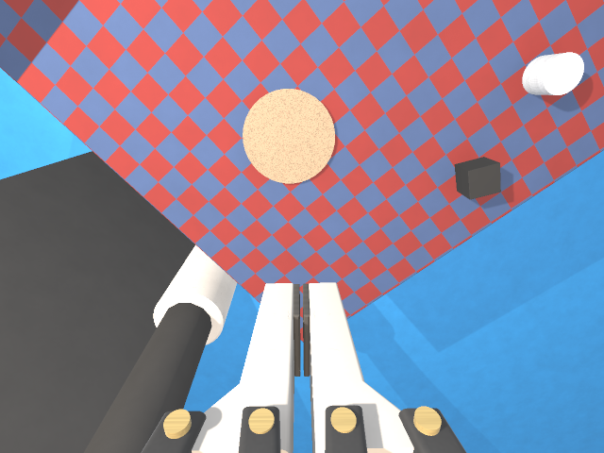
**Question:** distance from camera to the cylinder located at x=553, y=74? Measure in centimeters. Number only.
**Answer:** 29.5

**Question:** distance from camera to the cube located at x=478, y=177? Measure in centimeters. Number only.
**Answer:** 33.2

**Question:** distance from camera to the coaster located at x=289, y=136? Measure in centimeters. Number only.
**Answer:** 34.1

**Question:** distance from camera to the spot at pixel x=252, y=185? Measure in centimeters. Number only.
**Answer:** 36.6

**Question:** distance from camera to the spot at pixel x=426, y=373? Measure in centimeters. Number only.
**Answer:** 138.7

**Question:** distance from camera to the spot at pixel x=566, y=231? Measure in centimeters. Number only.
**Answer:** 112.7

